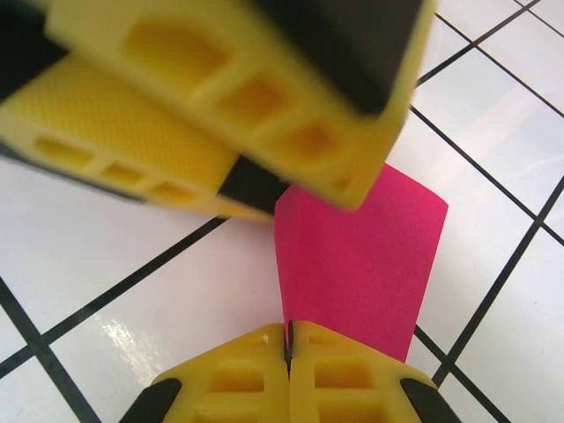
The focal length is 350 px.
From the lens, pixel 495,403 is about 13.0 cm away.
Judging by eye, pixel 77,365 is 10.4 cm from the camera.
The z-distance from the camera to pixel 146,271 is 12.2 cm.
In camera coordinates, pixel 302,362 has a depth of 6.9 cm.
